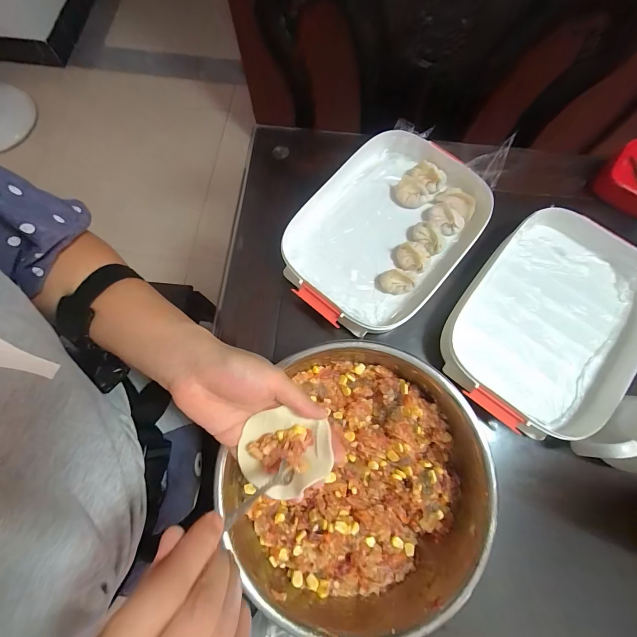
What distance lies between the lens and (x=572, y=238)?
1.566ft

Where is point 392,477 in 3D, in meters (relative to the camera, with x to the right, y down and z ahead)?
(0.085, 0.182, 0.365)

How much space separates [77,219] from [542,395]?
0.565 m

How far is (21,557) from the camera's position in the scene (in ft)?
0.645

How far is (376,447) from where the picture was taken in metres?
0.360

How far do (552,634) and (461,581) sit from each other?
0.195m

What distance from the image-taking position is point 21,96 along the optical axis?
175.9cm

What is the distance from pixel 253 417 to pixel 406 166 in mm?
459

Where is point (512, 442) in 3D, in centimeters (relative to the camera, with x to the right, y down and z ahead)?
(26.5, 16.9, 43.6)

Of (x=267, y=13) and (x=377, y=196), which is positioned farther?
(x=267, y=13)

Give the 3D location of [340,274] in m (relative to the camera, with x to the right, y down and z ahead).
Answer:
(0.032, -0.065, 0.469)

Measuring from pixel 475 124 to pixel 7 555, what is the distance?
3.072 feet

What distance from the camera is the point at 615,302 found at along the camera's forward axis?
1.515 ft

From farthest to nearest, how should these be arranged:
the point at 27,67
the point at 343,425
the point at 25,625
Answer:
1. the point at 27,67
2. the point at 343,425
3. the point at 25,625

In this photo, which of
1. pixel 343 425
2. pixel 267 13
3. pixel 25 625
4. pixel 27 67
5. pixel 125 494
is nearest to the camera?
pixel 25 625

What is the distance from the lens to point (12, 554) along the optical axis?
0.192m

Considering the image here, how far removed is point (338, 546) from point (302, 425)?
0.151m

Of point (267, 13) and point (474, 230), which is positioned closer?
point (474, 230)

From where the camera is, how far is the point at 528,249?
480mm

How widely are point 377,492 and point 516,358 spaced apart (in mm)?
262

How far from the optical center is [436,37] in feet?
1.700

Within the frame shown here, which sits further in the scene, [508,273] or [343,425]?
[508,273]

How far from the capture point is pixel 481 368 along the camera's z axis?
1.417ft
